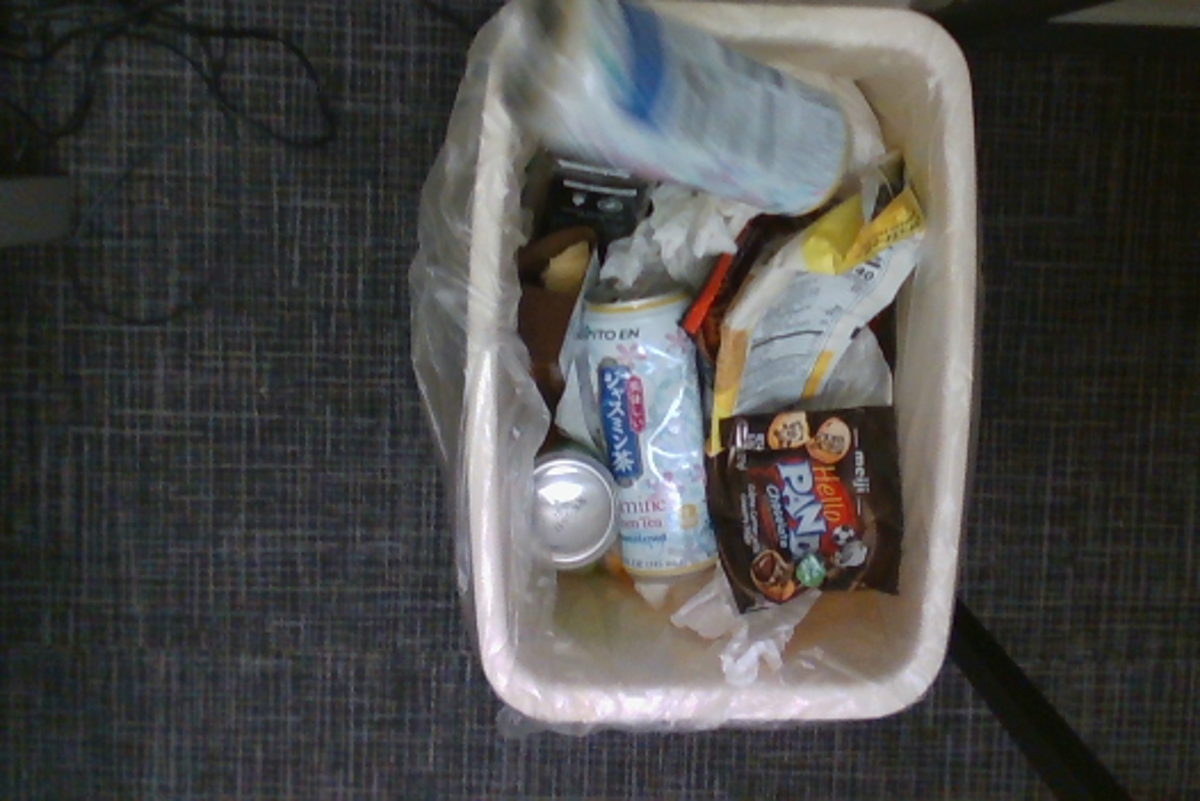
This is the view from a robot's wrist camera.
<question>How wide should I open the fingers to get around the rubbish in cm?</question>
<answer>9.3 centimeters.</answer>
